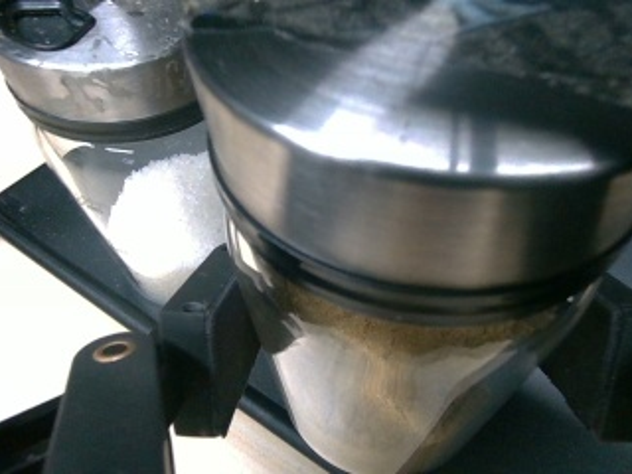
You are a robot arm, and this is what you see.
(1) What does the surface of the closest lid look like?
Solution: It is shiny, silvery metal with bright streaks and reflections.
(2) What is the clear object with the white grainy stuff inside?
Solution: It is a glass jar or shaker with a metal lid, holding white granules.
(3) Tell me if the surface at (119, 85) is beyond 0.05 metres from the camera.
Solution: yes
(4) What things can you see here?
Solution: Two metal-lidded glass jars, a black tray, black gripper fingers
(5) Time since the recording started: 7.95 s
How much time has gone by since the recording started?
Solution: 7.95 s
(6) Checking: how far is the white-filled shaker at (133, 208) from my camera right now, in meters? Number only.
Solution: 0.149
(7) Give the range difference of the surface at (36, 309) relative to the surface at (139, 236). Report lengths in meters. Number only.
Solution: 0.057
